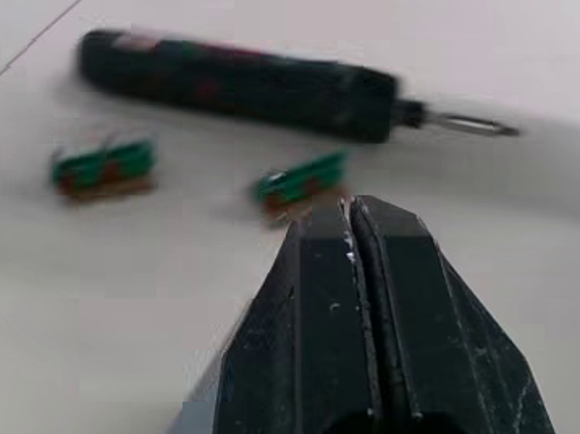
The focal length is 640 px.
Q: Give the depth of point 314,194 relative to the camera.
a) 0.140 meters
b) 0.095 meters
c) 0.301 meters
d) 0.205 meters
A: c) 0.301 meters
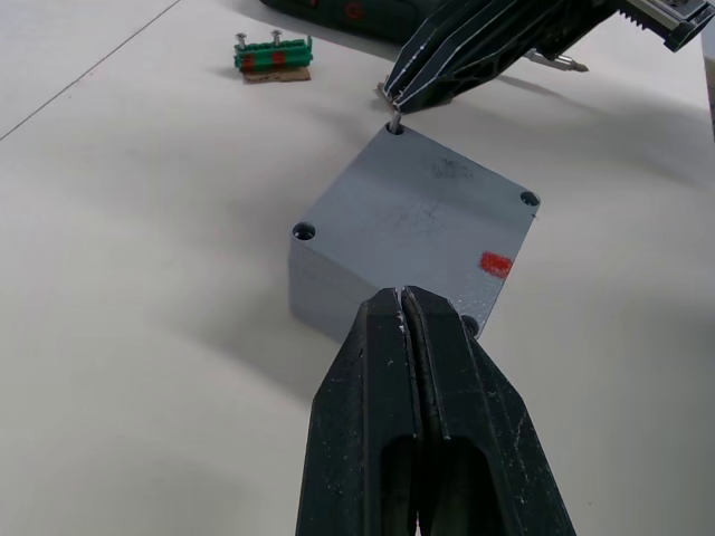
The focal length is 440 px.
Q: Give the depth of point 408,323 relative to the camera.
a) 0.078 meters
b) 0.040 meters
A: a) 0.078 meters
